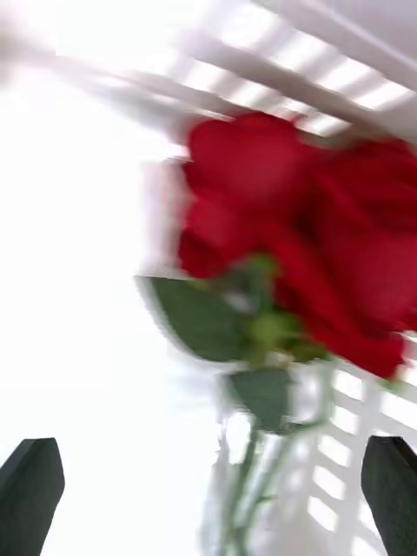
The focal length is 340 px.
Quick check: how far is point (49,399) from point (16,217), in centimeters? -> Estimated: 9.7 centimeters.
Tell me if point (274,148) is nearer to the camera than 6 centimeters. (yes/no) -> no
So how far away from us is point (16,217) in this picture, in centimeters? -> I'd say 16.4 centimeters.
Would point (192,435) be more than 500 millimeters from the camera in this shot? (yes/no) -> no
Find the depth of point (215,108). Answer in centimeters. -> Depth: 17.3 centimeters.
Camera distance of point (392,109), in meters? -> 0.158 meters or so.
